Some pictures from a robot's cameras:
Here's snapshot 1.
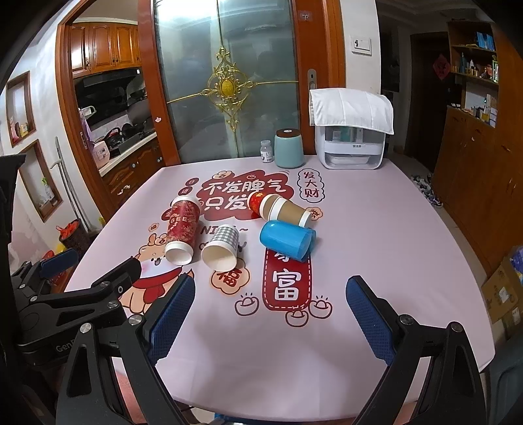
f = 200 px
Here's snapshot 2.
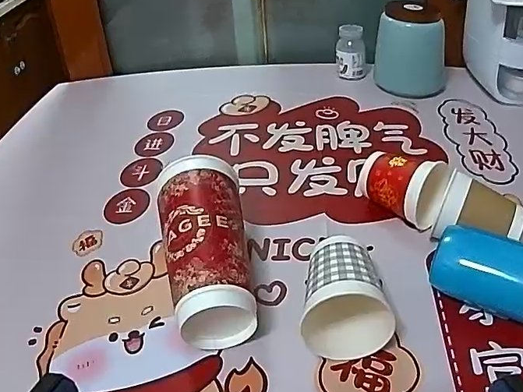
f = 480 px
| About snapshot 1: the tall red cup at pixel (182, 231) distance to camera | 410mm |
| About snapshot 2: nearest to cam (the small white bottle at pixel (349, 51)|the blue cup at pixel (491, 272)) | the blue cup |
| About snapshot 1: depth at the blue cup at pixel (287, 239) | 385mm |
